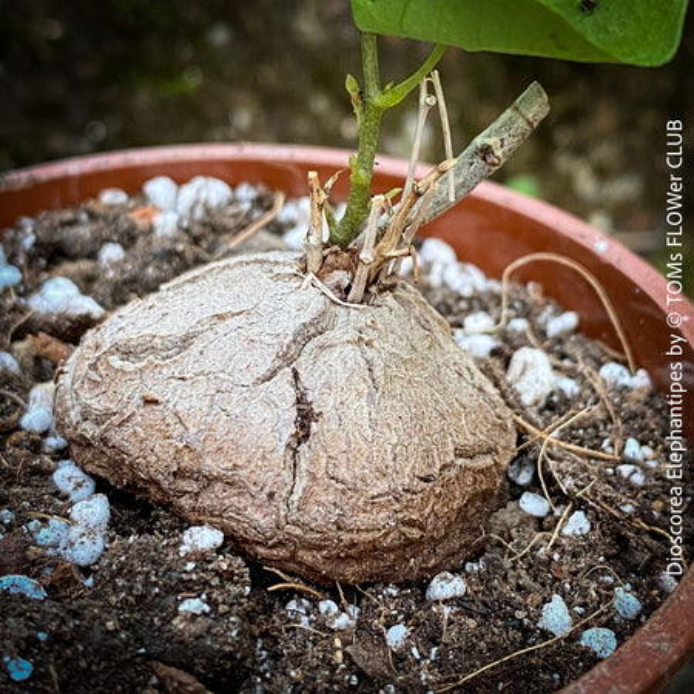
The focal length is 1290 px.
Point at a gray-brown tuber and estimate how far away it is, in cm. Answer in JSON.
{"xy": [293, 420], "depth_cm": 14.1}
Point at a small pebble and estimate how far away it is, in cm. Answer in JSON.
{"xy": [64, 299], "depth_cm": 17.6}
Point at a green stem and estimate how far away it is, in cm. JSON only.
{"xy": [370, 134], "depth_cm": 14.2}
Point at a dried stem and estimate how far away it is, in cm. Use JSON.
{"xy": [492, 148], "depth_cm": 14.2}
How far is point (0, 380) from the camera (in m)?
0.163
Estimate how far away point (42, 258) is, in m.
0.187
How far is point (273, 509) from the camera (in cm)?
13.9
